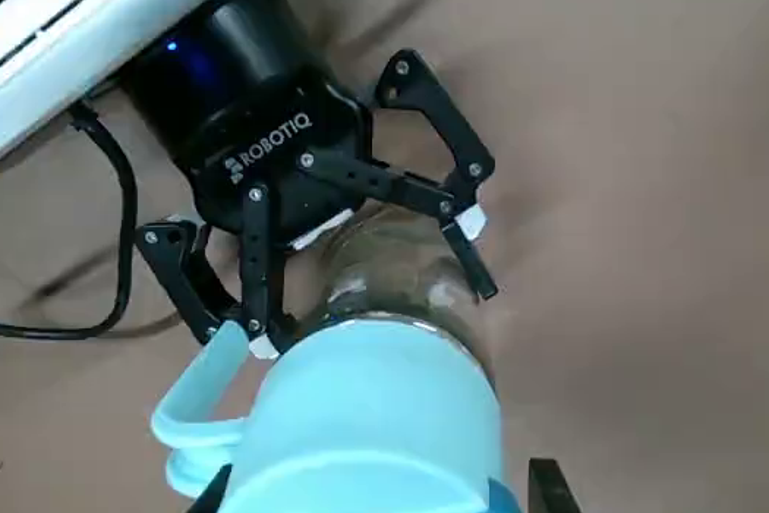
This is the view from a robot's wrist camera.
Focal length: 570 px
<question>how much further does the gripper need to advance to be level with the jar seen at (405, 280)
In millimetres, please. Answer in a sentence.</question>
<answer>In the gripper's forward direction, the gap from the tips to the jar seen at (405, 280) measures 46 millimetres.</answer>
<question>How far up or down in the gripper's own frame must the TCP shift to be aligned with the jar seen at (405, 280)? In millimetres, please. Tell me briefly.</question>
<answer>It's 48 millimetres up in the gripper's frame.</answer>
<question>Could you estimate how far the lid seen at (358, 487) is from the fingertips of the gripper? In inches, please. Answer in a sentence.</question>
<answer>Measured at the fingertips, my distance to the lid seen at (358, 487) is 2.1 inches.</answer>
